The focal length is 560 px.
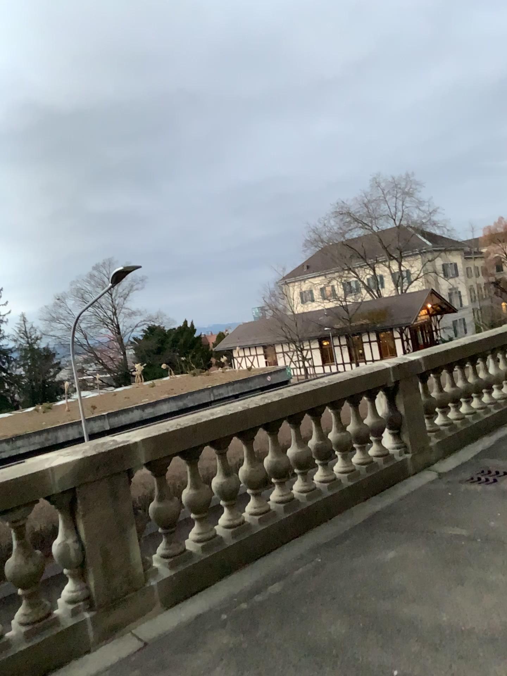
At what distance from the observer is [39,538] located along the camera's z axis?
3064mm

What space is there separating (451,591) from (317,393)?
1.95 m

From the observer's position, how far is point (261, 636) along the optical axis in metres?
2.90

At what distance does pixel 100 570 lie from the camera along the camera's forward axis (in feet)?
10.6

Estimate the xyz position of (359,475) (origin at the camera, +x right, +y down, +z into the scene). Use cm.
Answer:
(93, 126, 485)

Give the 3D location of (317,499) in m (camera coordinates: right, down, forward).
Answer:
(0.51, 1.34, 4.45)

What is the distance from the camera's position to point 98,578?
3215 millimetres

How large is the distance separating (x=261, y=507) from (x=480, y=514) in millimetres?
1556

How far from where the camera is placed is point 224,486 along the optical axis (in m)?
4.02

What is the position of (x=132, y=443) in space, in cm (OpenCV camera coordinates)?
(-74, 70, 344)

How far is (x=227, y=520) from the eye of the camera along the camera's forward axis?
13.1 feet

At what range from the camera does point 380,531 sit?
4.03 metres

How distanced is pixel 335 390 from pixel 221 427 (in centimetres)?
127

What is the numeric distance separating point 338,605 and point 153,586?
1.13 m

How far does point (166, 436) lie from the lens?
367cm

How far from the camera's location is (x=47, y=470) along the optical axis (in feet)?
10.2
